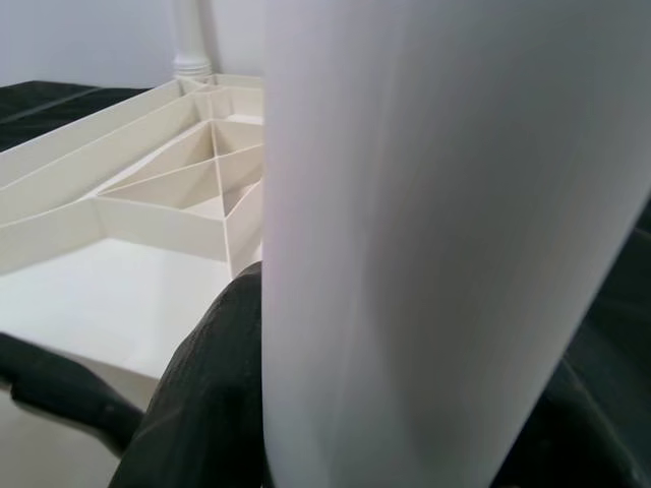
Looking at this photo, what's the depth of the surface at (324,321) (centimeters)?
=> 6.0 centimeters
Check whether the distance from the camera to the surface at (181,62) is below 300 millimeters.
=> no
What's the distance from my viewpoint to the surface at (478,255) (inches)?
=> 2.0 inches
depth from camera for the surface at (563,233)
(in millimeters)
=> 47 millimeters
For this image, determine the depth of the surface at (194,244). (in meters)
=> 0.245 meters
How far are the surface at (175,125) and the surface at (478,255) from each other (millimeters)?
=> 432 millimeters
